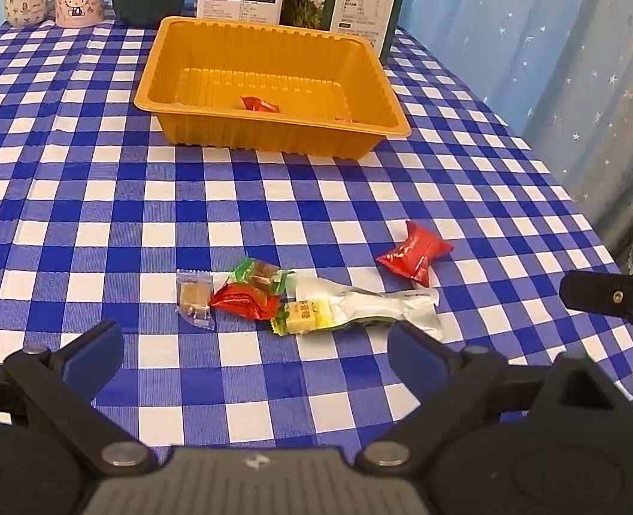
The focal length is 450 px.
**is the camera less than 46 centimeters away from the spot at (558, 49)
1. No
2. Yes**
1.

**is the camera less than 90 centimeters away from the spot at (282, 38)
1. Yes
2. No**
1.

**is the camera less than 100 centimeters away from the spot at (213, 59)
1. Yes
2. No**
1.

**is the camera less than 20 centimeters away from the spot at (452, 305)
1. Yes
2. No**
2.

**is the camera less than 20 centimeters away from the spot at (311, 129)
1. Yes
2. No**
2.

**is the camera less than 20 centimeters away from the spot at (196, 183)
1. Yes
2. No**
2.

